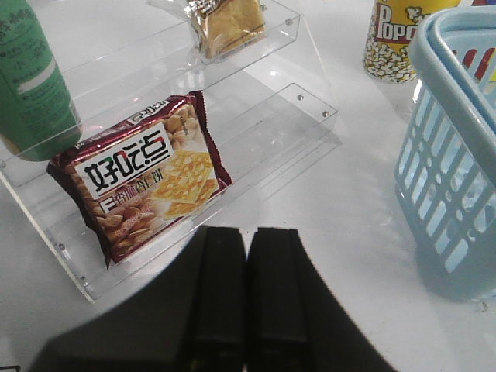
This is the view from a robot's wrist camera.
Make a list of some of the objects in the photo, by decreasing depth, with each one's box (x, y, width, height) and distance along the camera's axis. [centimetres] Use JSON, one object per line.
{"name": "yellow popcorn container", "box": [363, 0, 97, 83], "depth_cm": 49.6}
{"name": "clear snack bag", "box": [147, 0, 117, 62], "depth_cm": 39.2}
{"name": "brown snack packet", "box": [47, 91, 185, 175], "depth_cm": 32.8}
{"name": "blue plastic basket", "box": [395, 6, 101, 293], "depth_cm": 32.0}
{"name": "green cylindrical can", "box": [0, 0, 81, 161], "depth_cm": 30.0}

